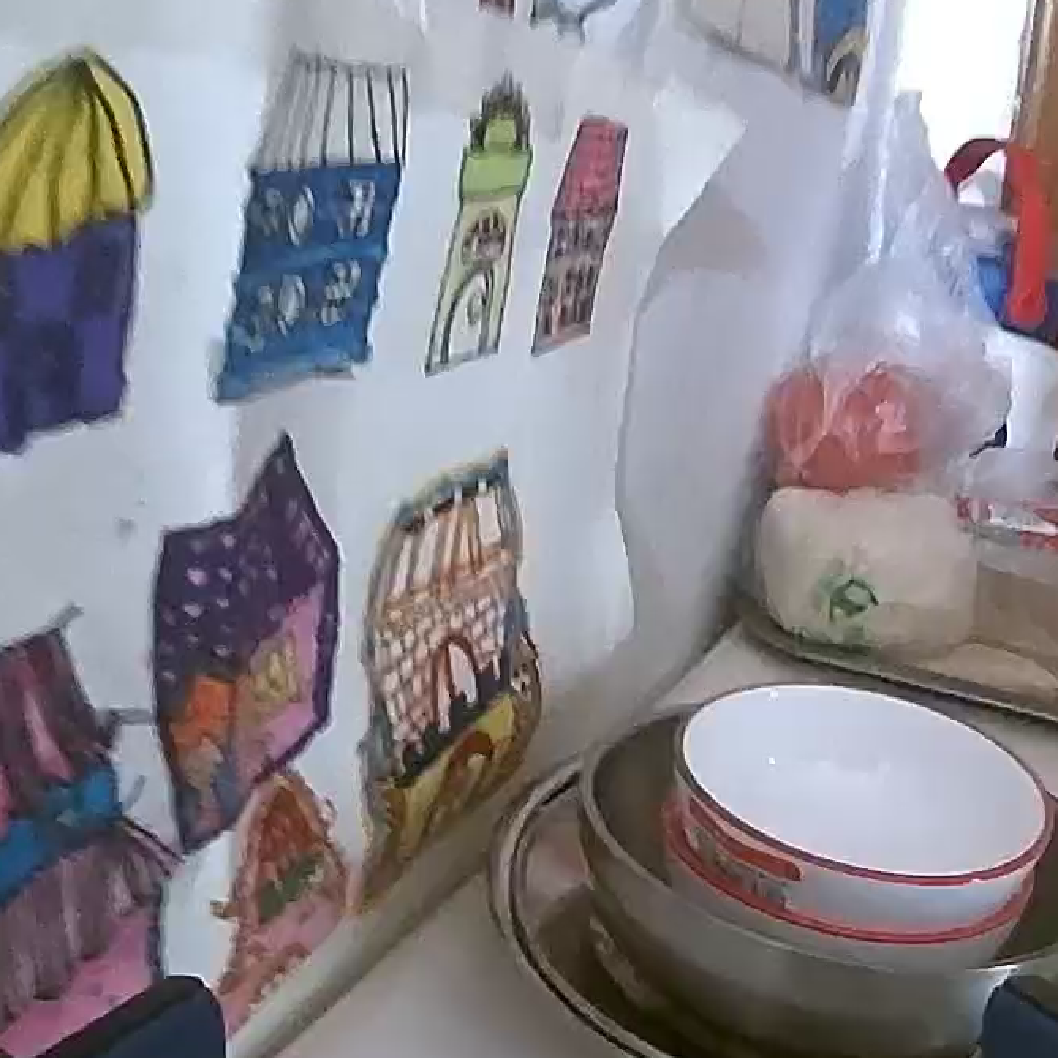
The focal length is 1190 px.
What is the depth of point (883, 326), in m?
0.50
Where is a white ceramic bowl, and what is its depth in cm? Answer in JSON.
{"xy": [831, 815], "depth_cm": 25.4}
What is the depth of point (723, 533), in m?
0.50
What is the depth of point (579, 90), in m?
0.27
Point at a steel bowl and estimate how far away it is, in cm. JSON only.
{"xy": [769, 993], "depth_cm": 23.8}
